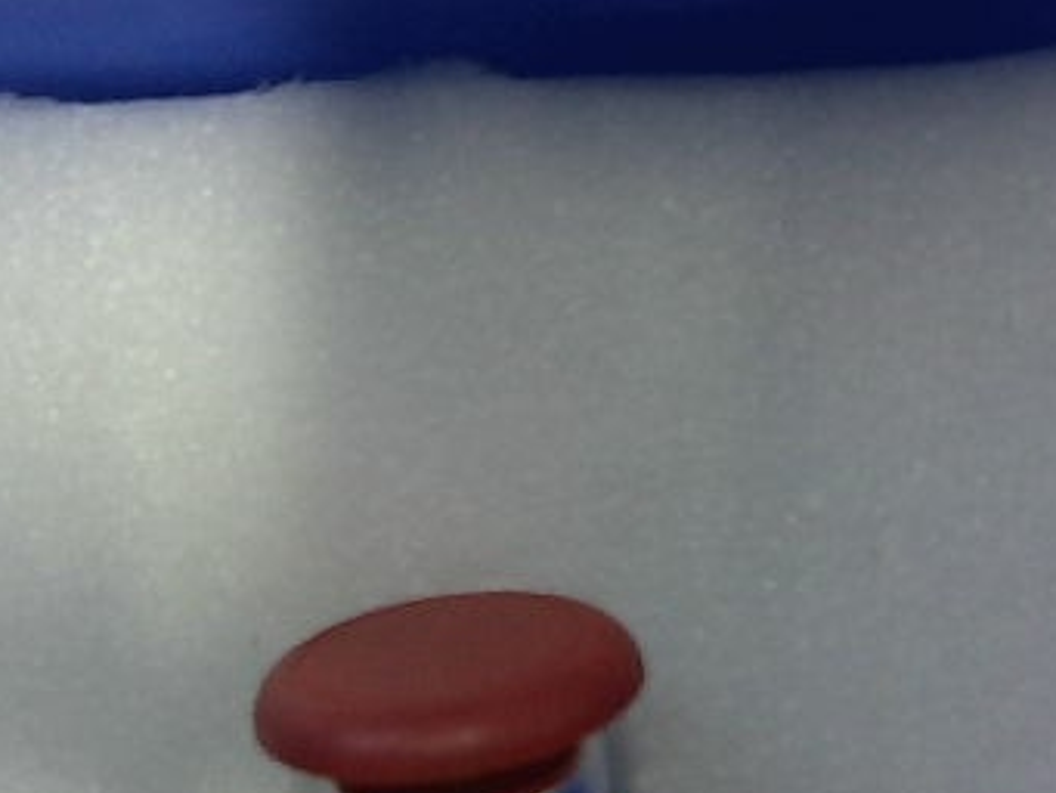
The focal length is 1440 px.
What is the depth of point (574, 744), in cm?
13.5
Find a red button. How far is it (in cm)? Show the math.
Position in the image: (459, 701)
Opposite edges: (258, 734), (643, 673)
Apparent span = √((643 - 258)² + (734 - 673)²) = 390 px
True span ≈ 3.8 cm
Depth = focal length · true span / apparent span = 1440 · 3.8 / 390 = 14.0 cm
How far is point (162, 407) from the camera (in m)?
0.16
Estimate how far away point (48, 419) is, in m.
0.16
